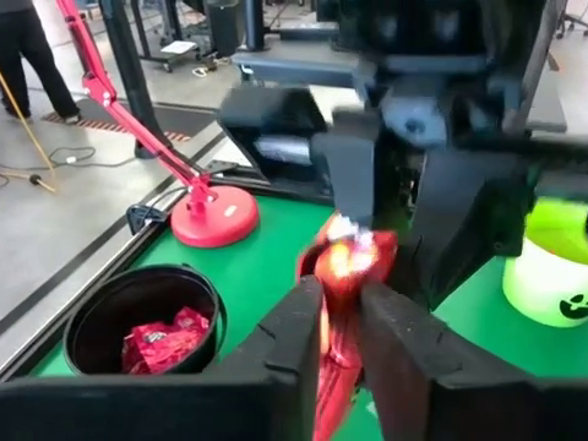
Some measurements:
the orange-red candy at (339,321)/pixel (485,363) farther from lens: The orange-red candy at (339,321).
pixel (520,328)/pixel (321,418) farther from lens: Pixel (520,328).
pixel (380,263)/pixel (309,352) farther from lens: Pixel (380,263).
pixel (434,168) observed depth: 5.3 inches.
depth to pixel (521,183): 5.0 inches.
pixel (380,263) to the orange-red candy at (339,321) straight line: 0.9 inches.
